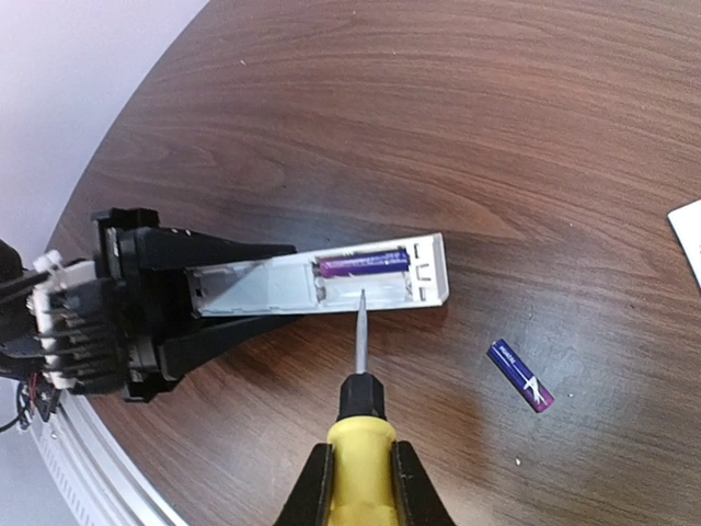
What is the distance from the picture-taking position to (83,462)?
0.27 meters

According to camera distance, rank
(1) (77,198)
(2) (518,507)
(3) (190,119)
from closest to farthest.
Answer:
1. (2) (518,507)
2. (3) (190,119)
3. (1) (77,198)

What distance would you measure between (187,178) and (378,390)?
311 millimetres

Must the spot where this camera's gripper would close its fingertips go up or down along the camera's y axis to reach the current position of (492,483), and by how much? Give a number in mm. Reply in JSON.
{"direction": "down", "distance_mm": 58}

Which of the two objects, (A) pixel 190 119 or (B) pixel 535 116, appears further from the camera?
(A) pixel 190 119

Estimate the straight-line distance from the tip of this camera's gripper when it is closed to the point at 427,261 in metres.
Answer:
0.09

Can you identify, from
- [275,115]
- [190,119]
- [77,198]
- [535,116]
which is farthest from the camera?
[77,198]

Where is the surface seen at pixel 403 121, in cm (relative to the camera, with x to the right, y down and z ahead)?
(3.5, -10.3, 25.9)

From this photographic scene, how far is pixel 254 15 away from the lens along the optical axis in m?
0.44

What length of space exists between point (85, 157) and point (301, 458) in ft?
1.88

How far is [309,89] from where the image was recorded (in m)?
0.31

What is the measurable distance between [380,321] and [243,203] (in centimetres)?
15.3

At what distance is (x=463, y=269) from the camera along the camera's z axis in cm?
20.4

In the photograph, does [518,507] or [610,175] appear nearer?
[518,507]

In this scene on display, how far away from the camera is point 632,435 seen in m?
0.14

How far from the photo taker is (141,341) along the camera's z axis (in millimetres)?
157

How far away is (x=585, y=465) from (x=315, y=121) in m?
0.30

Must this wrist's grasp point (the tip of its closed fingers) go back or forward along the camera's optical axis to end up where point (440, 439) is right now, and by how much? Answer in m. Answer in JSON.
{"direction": "forward", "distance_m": 0.083}

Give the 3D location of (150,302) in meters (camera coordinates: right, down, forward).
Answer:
(-0.100, 0.021, 0.162)

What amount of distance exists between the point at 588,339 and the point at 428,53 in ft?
0.82

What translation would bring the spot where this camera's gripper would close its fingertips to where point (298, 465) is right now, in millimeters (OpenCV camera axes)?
(-36, 67, 105)

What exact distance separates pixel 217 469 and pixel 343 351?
0.410 feet

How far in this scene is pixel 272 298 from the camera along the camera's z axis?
0.18 m

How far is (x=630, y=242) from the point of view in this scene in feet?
0.56

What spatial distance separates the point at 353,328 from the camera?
21.6 cm

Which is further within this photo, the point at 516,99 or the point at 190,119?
the point at 190,119

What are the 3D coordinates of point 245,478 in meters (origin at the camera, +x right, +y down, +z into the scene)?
(-0.071, 0.140, 0.205)
